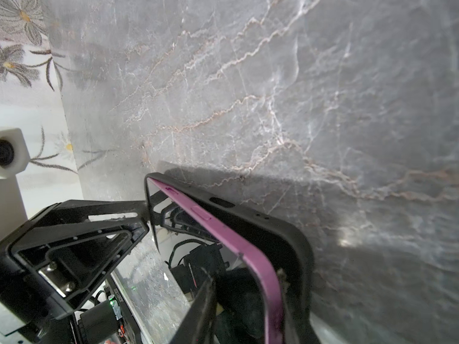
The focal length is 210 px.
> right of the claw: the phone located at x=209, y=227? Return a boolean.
false
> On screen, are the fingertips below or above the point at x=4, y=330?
Above.
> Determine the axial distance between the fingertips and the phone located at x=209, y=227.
Approx. 0.011 m.
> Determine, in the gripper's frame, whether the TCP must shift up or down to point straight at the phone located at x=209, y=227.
Up.
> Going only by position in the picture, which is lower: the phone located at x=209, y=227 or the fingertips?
The fingertips.
